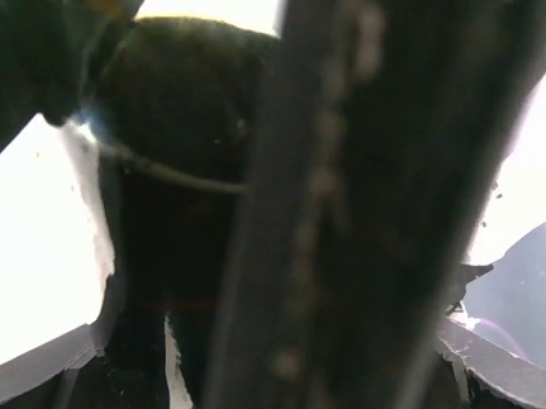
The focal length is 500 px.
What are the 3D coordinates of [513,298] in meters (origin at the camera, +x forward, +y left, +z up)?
(0.642, -0.324, -0.126)

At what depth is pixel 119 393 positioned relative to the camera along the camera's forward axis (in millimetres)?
98

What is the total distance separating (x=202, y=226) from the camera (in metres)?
0.074

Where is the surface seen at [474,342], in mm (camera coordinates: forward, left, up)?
(93, -39, -27)

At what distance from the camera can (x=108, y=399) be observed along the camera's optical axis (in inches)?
3.86

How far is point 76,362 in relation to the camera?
88 mm

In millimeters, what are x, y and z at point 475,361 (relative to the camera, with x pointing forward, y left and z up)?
(83, -35, -27)

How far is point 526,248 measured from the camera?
2.315 feet

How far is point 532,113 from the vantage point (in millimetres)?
370

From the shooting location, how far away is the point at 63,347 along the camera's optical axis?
96 mm

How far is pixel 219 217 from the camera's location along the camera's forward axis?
74mm

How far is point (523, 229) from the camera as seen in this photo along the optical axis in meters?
0.396
